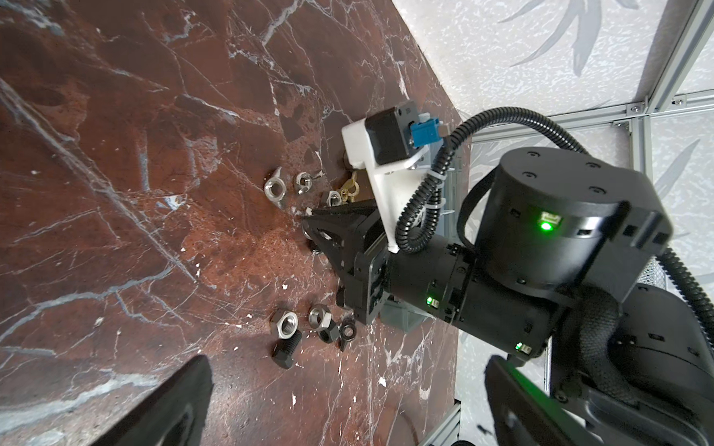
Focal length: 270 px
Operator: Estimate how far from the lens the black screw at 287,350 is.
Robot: Roughly 26.1 centimeters.
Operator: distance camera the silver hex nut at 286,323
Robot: About 26.9 centimeters from the camera.
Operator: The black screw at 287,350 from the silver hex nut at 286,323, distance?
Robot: Looks like 2.3 centimeters.
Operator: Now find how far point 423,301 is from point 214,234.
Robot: Just about 16.8 centimeters.
